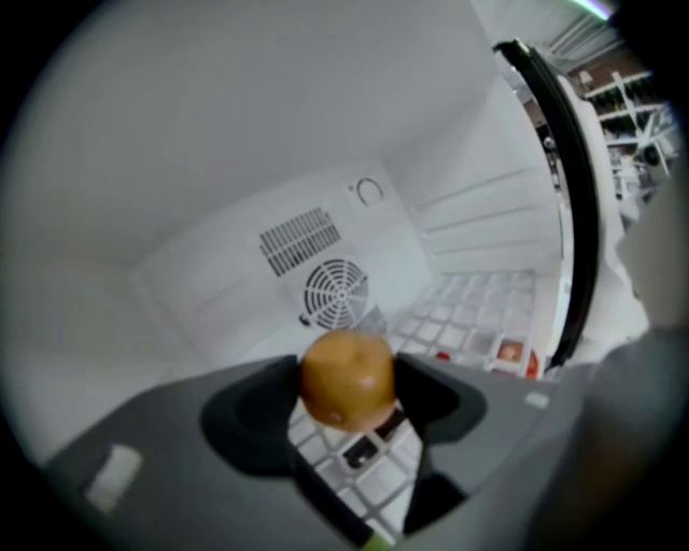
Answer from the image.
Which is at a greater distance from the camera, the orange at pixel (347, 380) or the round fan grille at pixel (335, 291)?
the round fan grille
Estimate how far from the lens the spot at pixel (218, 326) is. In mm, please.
about 126 mm
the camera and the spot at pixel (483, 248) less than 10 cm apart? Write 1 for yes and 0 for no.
0
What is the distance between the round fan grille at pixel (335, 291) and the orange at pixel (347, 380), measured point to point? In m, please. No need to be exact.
about 0.11 m
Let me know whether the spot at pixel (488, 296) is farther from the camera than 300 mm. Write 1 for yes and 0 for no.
0
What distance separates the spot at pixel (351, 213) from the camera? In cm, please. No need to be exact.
about 20 cm
